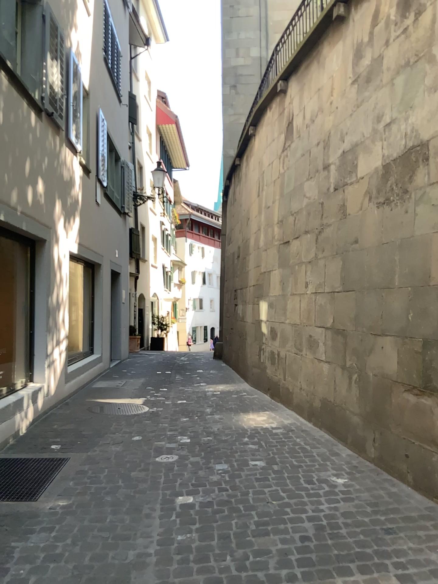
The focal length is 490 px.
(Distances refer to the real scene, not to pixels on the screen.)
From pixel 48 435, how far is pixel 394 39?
15.1 ft

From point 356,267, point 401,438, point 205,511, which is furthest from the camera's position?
point 356,267

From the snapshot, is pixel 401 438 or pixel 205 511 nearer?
pixel 205 511

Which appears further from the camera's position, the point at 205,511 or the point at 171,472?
the point at 171,472

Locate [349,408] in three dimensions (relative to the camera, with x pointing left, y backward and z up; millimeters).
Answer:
(-1130, -4254, -1033)

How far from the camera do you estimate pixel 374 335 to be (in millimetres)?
3863

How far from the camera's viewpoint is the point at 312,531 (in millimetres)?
2691

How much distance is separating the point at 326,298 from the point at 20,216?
3123 millimetres

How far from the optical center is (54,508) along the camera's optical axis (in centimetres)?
311

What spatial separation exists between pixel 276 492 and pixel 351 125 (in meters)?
3.20

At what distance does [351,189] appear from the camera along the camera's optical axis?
4.37 meters

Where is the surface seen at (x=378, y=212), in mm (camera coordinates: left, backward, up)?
(-1263, -3867, 622)

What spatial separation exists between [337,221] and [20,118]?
3.29 meters

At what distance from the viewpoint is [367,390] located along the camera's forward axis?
393cm

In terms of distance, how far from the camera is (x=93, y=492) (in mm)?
3342

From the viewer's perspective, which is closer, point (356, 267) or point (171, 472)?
point (171, 472)

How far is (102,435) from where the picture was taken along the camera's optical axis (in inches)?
185

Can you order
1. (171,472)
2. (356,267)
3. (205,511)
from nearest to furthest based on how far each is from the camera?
(205,511) < (171,472) < (356,267)

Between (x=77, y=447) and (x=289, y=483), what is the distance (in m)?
2.01

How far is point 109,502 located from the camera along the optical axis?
319cm

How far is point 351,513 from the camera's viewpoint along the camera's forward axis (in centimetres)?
290

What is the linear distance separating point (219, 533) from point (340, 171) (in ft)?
11.0

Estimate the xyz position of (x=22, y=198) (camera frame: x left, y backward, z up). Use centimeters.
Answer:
(197, -486, 92)
